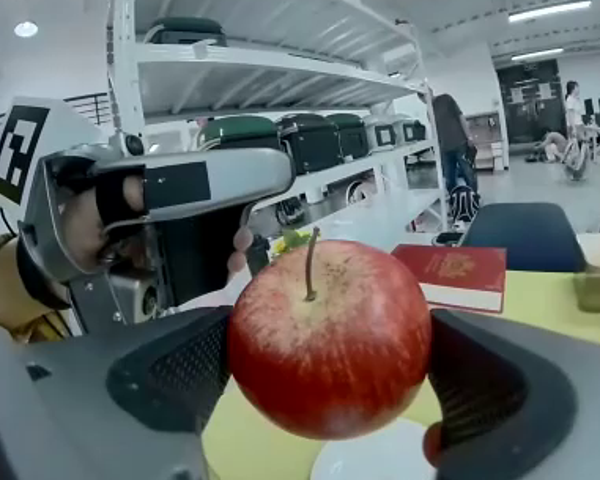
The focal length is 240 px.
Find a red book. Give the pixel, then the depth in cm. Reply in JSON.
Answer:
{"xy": [451, 271], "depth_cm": 44.2}

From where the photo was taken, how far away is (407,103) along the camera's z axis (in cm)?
437.9

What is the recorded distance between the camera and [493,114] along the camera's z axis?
131.36 inches

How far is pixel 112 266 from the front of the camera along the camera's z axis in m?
0.13

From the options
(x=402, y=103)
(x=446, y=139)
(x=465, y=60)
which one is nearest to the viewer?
(x=446, y=139)

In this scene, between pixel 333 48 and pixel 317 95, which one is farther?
pixel 333 48

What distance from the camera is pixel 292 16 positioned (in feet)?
2.98

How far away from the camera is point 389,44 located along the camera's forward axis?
1.37 metres

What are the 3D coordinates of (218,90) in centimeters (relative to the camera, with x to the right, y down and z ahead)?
(-34.7, -58.7, 82.5)

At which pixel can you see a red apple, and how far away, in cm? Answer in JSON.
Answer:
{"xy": [329, 336], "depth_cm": 6.9}

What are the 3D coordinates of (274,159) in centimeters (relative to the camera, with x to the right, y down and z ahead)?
(-1.4, -4.3, 12.5)

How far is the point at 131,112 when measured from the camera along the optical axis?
1.390 ft

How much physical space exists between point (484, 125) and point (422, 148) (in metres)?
3.90

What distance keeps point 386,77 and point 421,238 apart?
1.42 m

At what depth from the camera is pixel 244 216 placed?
15.8 centimetres

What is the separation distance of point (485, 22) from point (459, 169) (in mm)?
2846

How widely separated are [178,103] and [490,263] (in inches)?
45.83

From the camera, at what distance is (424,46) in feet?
9.58

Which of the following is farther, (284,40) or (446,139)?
(446,139)
